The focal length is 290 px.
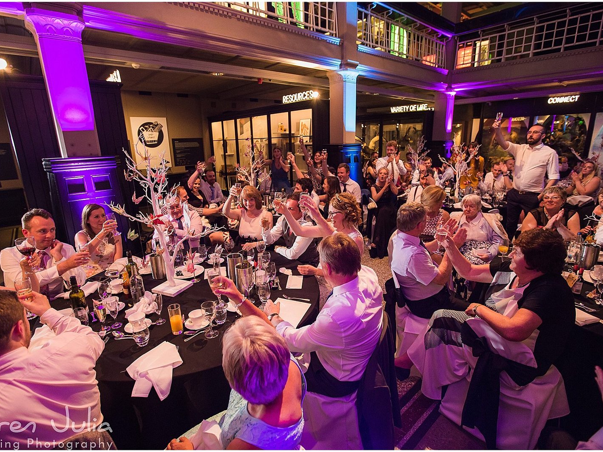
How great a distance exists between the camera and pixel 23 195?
331 inches

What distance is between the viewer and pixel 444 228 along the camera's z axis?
2275 millimetres

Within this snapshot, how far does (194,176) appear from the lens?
560 centimetres

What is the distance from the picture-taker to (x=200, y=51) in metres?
6.22

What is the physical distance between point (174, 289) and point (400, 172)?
20.5 ft

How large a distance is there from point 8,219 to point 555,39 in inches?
643

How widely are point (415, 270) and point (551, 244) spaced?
2.78 ft

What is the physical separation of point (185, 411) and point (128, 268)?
1194 mm

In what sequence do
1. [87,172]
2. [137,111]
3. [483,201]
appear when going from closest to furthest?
[87,172], [483,201], [137,111]

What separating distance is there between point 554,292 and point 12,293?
2702mm

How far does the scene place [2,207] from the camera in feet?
26.2

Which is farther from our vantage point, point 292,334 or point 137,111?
point 137,111

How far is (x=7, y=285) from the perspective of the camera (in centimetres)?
229

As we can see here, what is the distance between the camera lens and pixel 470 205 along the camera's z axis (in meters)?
3.15

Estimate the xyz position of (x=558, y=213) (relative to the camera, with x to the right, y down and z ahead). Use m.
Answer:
(2.64, -0.13, 3.01)

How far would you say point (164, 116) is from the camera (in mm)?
10861

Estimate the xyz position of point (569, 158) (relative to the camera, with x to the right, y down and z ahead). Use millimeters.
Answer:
(9856, -2476, 10797)

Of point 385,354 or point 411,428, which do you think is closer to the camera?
point 385,354

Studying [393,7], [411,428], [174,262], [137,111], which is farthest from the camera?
[137,111]

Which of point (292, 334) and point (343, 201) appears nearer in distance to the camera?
point (292, 334)

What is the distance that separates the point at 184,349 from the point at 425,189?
2.90 meters

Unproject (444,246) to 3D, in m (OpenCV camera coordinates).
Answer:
(1.10, 0.16, 2.24)

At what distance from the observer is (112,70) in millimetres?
7531
